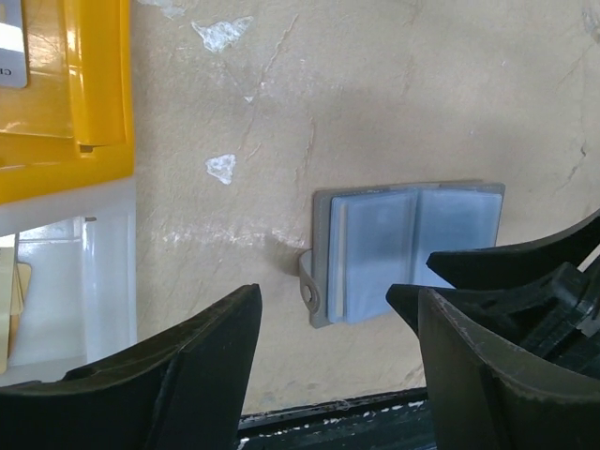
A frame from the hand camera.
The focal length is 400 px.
Q: Side offset from my fingertips to the card near <4, 56>, in millimetres? Use a full sentence.
A: Lining my fingers up with the card near <4, 56> takes a sideways move of 137 mm to the left.
